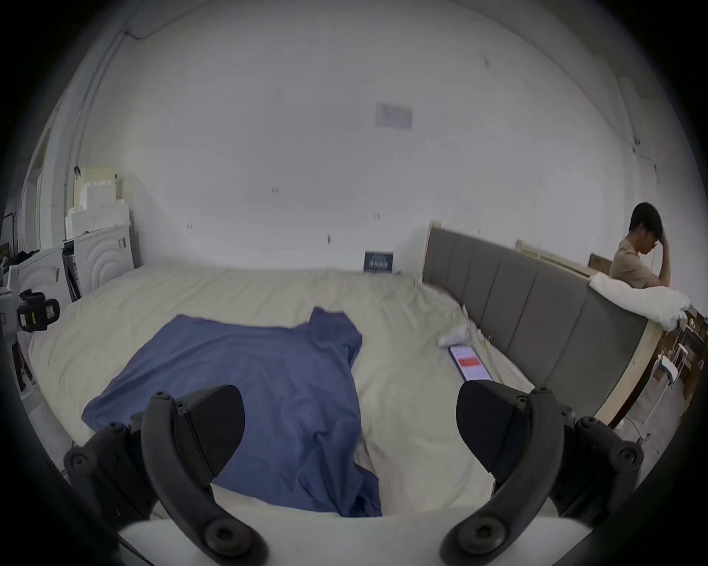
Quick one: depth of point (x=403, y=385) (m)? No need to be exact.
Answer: 0.43 m.
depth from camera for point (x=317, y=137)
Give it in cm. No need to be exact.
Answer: 100 cm.
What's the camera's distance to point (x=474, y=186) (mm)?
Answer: 1146 mm.
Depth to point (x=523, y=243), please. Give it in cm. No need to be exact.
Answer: 127 cm.
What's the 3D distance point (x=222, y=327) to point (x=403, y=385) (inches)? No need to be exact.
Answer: 21 in.
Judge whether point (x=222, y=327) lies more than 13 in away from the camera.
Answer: Yes.
